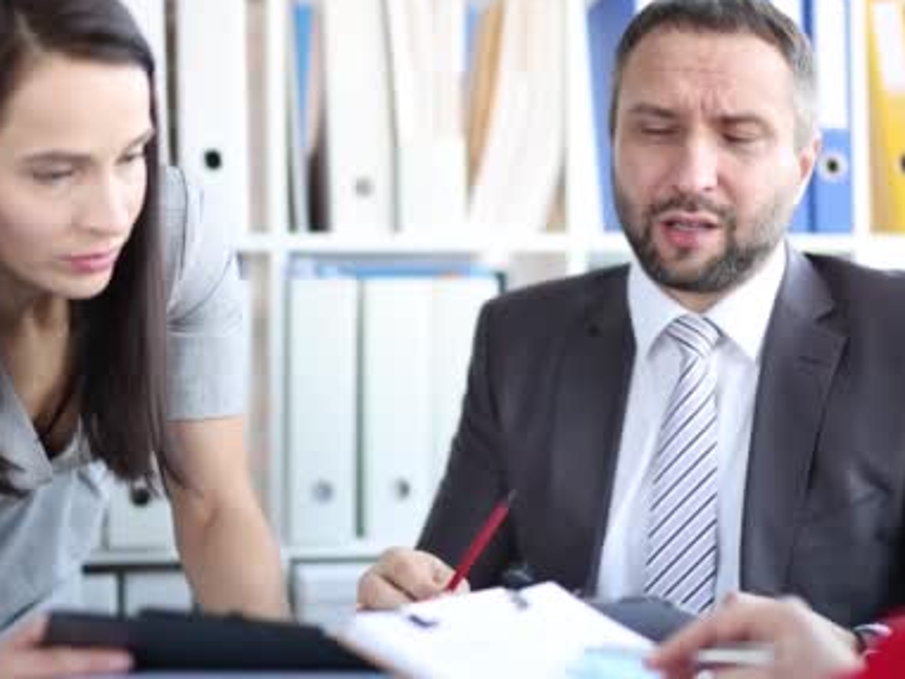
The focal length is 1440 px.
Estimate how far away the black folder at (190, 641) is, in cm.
82.3
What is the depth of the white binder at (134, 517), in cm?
216.4
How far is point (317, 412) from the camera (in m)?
2.156
